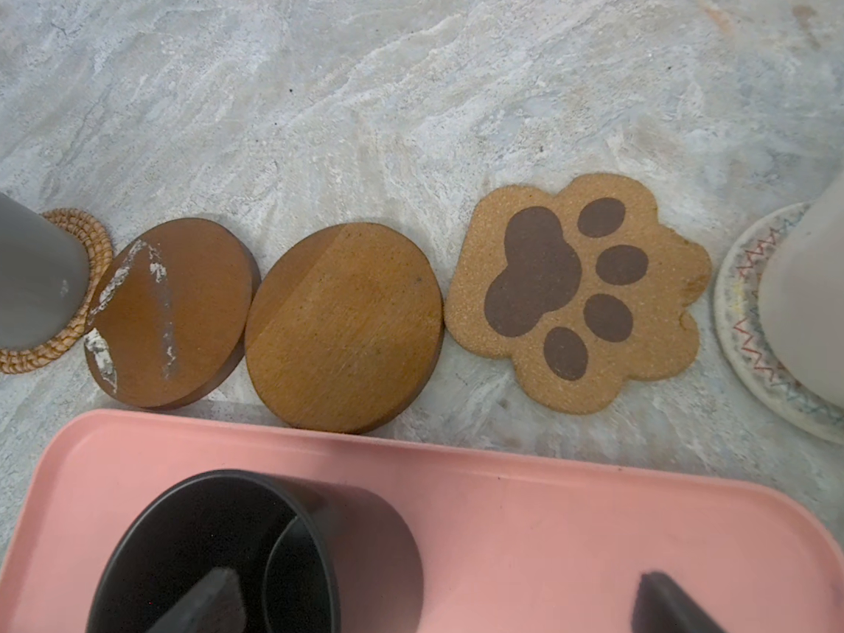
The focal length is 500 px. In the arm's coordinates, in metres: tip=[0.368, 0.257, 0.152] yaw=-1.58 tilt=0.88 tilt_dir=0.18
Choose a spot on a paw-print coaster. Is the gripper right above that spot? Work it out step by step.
Paw-print coaster: at (579, 292)
Spot straight below the gripper: (500, 563)
Offset right in the picture ~ 0.046 m
Offset up in the picture ~ 0.112 m
Picture right, in the arm's axes = (cos(yaw), sin(yaw)) = (cos(-1.58), sin(-1.58)) = (-0.009, -1.000)
Picture up, in the arm's axes = (-sin(yaw), cos(yaw)) = (1.000, -0.009)
Move = offset right * picture right + offset up * picture up = 0.046 * (-0.009, -1.000) + 0.112 * (1.000, -0.009) = (0.112, -0.047) m
New position = tip + move = (0.368, 0.257) + (0.112, -0.047) = (0.480, 0.210) m
Length of the move = sqrt(0.112**2 + (-0.047)**2) = 0.121 m
Lined up (within 0.02 m)? 0.121 >= 0.02, so no
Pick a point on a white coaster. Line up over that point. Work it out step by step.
White coaster: at (744, 311)
Spot straight below the gripper: (500, 563)
Offset right in the picture ~ 0.116 m
Offset up in the picture ~ 0.096 m
Picture right, in the arm's axes = (cos(yaw), sin(yaw)) = (cos(-1.58), sin(-1.58)) = (-0.009, -1.000)
Picture up, in the arm's axes = (-sin(yaw), cos(yaw)) = (1.000, -0.009)
Move = offset right * picture right + offset up * picture up = 0.116 * (-0.009, -1.000) + 0.096 * (1.000, -0.009) = (0.095, -0.117) m
New position = tip + move = (0.368, 0.257) + (0.095, -0.117) = (0.463, 0.140) m
Length of the move = sqrt(0.095**2 + (-0.117)**2) = 0.151 m
Lined up to begin with (within 0.02 m)? 0.151 >= 0.02, so no
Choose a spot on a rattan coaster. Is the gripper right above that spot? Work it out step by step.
Rattan coaster: at (102, 251)
Spot straight below the gripper: (500, 563)
Offset right in the picture ~ -0.245 m
Offset up in the picture ~ 0.172 m
Picture right, in the arm's axes = (cos(yaw), sin(yaw)) = (cos(-1.58), sin(-1.58)) = (-0.009, -1.000)
Picture up, in the arm's axes = (-sin(yaw), cos(yaw)) = (1.000, -0.009)
Move = offset right * picture right + offset up * picture up = -0.245 * (-0.009, -1.000) + 0.172 * (1.000, -0.009) = (0.174, 0.243) m
New position = tip + move = (0.368, 0.257) + (0.174, 0.243) = (0.542, 0.500) m
Length of the move = sqrt(0.174**2 + 0.243**2) = 0.299 m
Lined up (within 0.02 m)? 0.299 >= 0.02, so no
